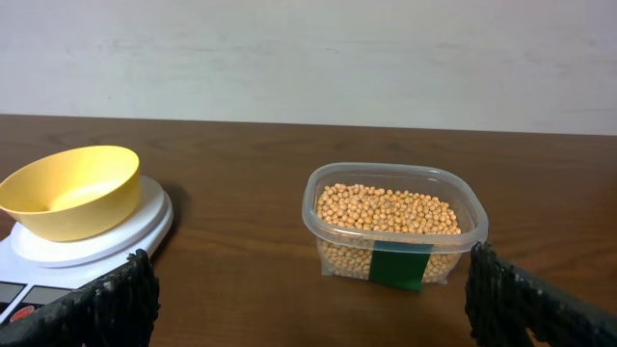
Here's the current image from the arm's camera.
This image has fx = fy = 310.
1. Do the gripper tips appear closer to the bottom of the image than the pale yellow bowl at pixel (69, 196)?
yes
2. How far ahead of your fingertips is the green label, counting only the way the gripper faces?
0.141 m
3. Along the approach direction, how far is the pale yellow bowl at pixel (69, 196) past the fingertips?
0.220 m
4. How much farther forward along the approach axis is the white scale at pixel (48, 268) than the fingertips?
0.146 m
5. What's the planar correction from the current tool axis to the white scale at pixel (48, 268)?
left by 0.235 m, down by 0.126 m
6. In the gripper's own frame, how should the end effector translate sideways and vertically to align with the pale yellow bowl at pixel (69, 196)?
left by 0.257 m, down by 0.092 m
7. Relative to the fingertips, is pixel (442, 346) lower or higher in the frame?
lower
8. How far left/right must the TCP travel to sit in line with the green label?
right by 0.079 m
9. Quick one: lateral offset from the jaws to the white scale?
left by 0.235 m
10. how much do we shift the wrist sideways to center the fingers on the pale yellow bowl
left by 0.257 m
